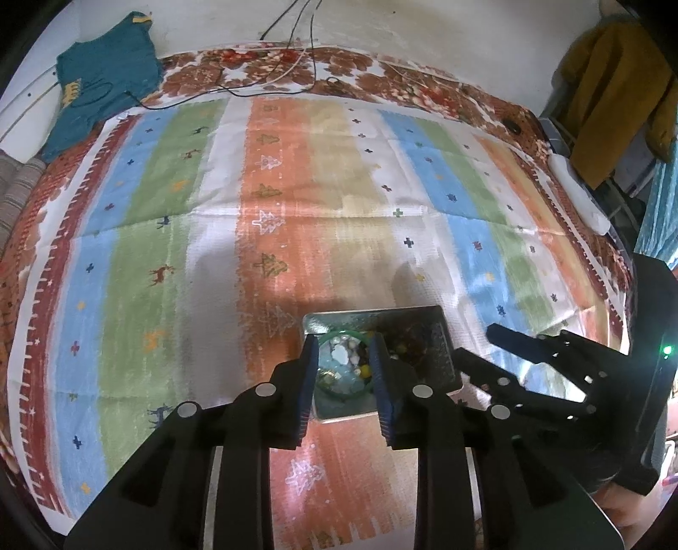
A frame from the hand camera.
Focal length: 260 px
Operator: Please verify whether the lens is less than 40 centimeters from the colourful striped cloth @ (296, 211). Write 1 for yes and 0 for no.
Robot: 1
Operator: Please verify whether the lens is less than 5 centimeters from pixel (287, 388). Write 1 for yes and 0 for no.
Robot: 0
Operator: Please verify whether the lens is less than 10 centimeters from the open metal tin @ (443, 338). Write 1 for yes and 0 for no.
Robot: 0
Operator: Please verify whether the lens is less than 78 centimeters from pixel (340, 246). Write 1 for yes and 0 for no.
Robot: 1
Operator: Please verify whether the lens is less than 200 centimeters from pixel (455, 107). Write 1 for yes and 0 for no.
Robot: 1
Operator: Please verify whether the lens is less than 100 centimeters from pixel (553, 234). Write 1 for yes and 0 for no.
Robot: 1
